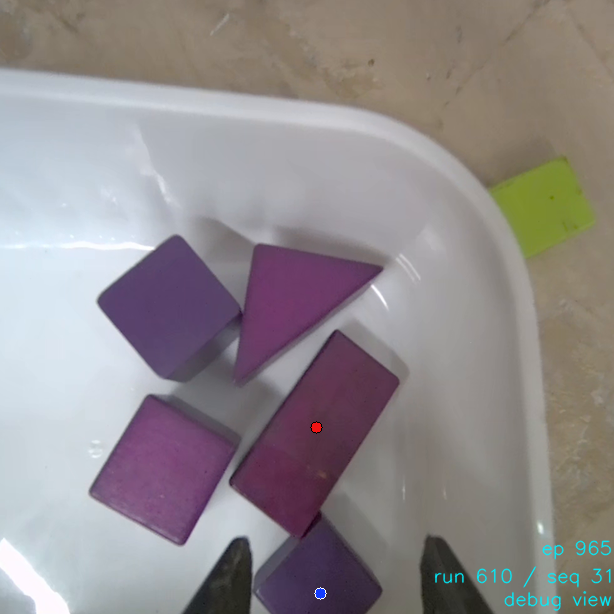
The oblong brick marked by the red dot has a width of 2.9 cm.
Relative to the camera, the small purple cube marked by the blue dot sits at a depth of 13.4 cm.
